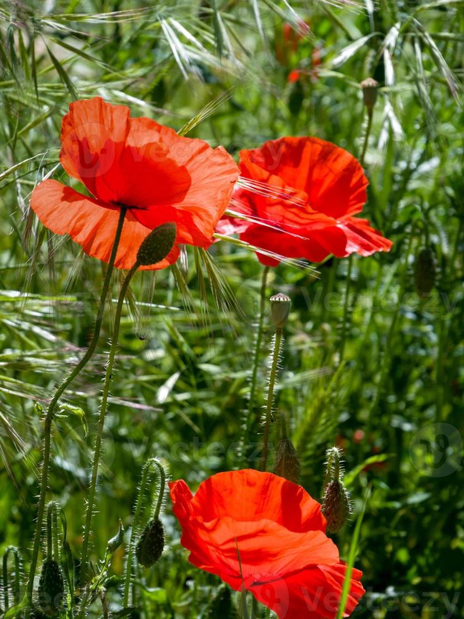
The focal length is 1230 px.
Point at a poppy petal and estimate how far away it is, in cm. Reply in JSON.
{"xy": [253, 500], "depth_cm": 47.2}
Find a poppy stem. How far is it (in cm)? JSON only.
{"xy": [55, 400], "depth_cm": 45.5}
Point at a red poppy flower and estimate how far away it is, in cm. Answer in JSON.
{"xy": [133, 182], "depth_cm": 45.8}
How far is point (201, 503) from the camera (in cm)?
46.7
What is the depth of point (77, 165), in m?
0.459
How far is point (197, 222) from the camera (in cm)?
47.8
